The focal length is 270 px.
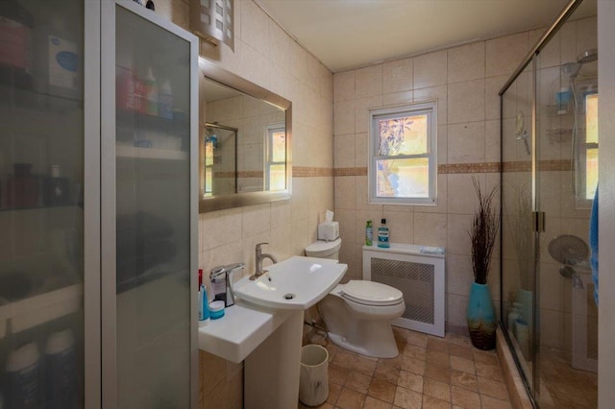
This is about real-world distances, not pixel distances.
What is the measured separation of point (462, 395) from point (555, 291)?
0.83 metres

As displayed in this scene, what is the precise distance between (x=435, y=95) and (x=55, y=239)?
2609 mm

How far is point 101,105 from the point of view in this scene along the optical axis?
2.10 ft

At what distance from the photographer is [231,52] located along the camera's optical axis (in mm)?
1439

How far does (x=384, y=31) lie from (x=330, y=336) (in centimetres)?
242

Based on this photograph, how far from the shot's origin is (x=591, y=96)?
123cm

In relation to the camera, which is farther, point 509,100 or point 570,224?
point 509,100

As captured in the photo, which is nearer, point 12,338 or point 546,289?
point 12,338

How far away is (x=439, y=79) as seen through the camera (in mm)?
2314

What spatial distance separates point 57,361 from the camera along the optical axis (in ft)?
2.04

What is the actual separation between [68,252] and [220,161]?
85 centimetres

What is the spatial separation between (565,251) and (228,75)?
1.98 meters

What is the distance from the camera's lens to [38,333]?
0.60 meters

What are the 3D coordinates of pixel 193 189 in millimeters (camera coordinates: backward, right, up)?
(-913, -384, 50)

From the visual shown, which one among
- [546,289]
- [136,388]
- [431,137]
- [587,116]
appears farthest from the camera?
[431,137]

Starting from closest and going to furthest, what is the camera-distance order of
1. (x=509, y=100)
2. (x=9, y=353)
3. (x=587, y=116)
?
(x=9, y=353) < (x=587, y=116) < (x=509, y=100)

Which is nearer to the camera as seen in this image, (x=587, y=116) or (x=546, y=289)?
(x=587, y=116)

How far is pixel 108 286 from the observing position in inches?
26.5

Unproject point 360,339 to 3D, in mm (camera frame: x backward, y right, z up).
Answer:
(-2104, 414, -1048)

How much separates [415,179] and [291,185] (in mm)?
1235

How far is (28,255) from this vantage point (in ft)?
1.90

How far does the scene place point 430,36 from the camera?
82.9 inches

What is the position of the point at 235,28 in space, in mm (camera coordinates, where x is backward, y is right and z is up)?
(-1490, -394, 969)
